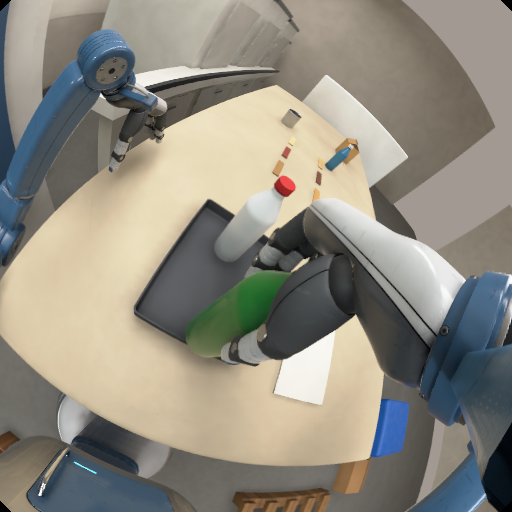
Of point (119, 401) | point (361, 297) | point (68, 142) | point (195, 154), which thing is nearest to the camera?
point (361, 297)

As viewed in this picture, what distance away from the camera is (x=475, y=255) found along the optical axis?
3917 millimetres

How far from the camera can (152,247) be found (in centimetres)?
41.1

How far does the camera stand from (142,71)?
1277 mm

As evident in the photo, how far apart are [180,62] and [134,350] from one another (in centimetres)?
205.9

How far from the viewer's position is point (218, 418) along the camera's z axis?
0.32 meters

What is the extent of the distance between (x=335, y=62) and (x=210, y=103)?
337.5 cm

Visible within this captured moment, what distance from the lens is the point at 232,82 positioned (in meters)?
2.01

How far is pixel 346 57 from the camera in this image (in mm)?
2753

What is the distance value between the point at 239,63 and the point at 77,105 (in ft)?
8.79

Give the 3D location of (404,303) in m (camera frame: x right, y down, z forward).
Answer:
(0.055, 0.017, 0.064)

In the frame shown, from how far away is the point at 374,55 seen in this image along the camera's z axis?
248.0 cm

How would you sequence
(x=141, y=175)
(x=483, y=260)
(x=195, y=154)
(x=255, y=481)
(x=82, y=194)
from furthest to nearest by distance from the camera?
(x=483, y=260) > (x=255, y=481) > (x=195, y=154) > (x=141, y=175) > (x=82, y=194)

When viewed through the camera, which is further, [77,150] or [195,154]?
[77,150]

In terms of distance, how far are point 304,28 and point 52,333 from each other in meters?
5.46

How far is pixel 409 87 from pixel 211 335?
5.53 m

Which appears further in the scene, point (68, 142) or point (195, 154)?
point (68, 142)

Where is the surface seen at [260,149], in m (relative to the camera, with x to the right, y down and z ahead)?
(0.019, -0.440, 0.808)

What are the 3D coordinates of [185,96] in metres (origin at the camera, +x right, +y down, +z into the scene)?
(-0.565, -1.279, 1.314)

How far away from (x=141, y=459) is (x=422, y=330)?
3.468ft

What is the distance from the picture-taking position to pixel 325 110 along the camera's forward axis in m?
1.81

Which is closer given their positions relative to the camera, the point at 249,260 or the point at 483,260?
the point at 249,260

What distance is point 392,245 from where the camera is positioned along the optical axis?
79 millimetres
